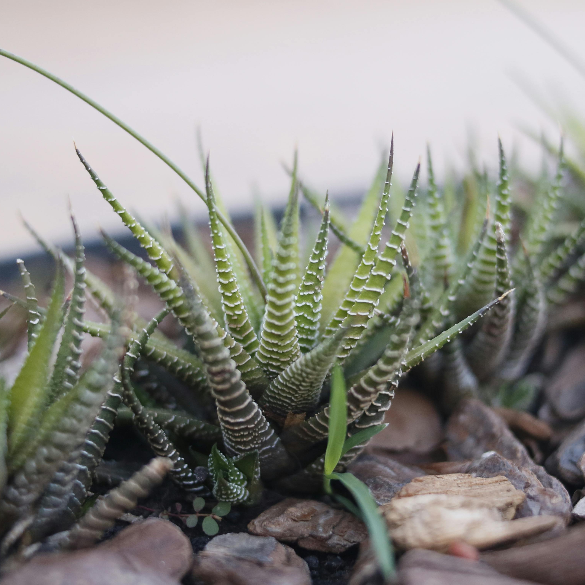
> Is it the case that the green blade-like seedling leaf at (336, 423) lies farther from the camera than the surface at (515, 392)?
no
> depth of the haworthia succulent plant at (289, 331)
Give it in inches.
7.6 in
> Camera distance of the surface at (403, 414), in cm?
25.3 cm
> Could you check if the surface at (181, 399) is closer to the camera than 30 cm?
yes
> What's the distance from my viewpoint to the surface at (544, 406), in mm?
272 mm
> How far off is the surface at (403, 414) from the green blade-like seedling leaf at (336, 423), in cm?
7.0 cm
